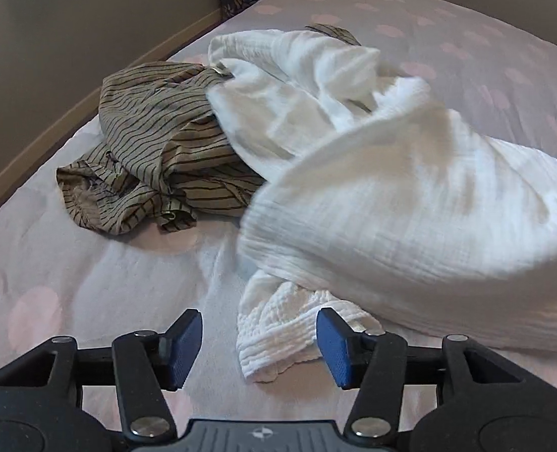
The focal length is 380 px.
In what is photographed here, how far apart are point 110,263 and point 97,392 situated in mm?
137

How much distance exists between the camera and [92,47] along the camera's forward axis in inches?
47.60

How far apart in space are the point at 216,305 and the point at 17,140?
1226 millimetres

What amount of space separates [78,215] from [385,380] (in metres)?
0.403

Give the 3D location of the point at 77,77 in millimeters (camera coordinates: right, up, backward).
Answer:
(-762, 575, -1218)

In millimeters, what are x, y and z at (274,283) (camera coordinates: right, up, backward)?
(-3, -47, -304)

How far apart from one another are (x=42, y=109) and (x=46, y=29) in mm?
300

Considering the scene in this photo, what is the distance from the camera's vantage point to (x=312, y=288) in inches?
11.59

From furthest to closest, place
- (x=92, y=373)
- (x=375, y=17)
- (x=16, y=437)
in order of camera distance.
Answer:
(x=375, y=17) → (x=92, y=373) → (x=16, y=437)

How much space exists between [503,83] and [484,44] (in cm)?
22.5

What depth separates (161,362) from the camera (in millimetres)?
92

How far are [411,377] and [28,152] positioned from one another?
1.469 metres

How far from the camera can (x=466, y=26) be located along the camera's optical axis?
85.0 cm

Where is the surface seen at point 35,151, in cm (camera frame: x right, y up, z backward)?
(-90.9, 28.4, -118.6)

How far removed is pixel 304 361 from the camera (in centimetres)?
30.0

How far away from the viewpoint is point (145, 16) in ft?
4.446

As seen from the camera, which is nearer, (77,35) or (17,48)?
(17,48)

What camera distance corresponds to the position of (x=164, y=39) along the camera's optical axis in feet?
4.976

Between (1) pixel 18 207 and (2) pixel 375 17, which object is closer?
(1) pixel 18 207

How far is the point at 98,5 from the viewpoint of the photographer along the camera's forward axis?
112.7 centimetres

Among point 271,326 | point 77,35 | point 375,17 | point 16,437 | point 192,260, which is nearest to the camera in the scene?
point 16,437

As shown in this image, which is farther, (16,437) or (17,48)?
(17,48)

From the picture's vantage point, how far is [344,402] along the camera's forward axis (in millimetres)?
281
